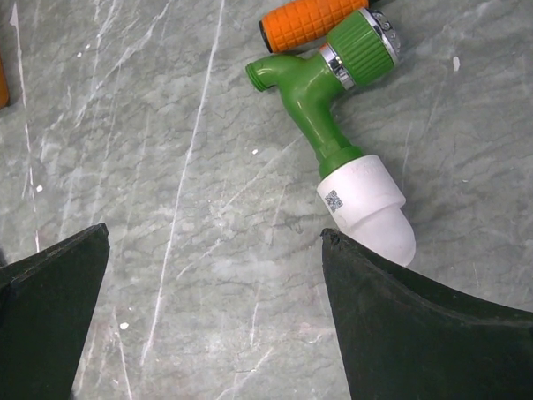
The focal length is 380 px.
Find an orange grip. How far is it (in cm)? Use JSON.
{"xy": [296, 24], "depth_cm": 22.9}
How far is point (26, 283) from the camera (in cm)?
9.1
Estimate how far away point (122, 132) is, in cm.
30.6
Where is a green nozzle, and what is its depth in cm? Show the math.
Position in the image: (353, 60)
Edge pixels: (292, 117), (396, 58)
Size in pixels = sqrt((396 - 292)**2 + (117 - 58)**2) = 120 px
Physical size ~ 6.4 cm
Depth = focal length * physical size / size in pixels = 380 * 6.4 / 120 = 20.3 cm
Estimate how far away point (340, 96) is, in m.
0.242
